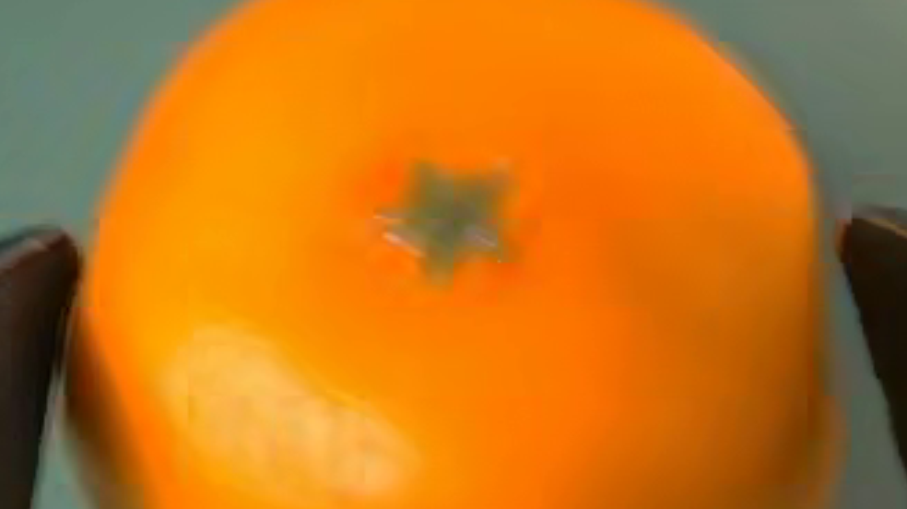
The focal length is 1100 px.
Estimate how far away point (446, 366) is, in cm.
7.9
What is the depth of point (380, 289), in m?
0.08
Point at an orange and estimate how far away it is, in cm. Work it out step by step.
Location: (452, 338)
Edges: (79, 337), (824, 383)
Size in pixels = √((824 − 79)² + (383 − 337)²) = 746 px
Real size ≈ 5.9 cm
Distance from the camera = focal length × real size / size in pixels = 1100 × 5.9 / 746 = 8.7 cm
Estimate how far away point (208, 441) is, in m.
0.08
